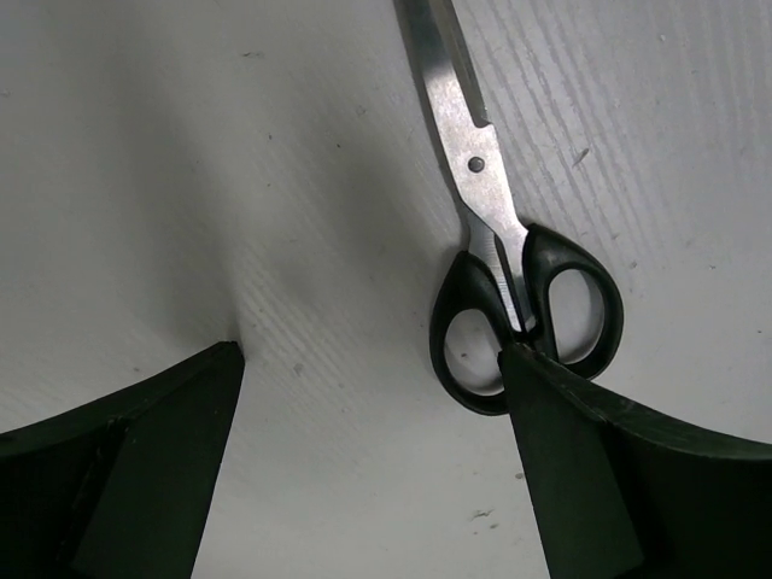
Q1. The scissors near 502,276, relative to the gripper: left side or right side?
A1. Right.

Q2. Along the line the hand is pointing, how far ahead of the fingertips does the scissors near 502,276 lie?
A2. 1.5 cm.

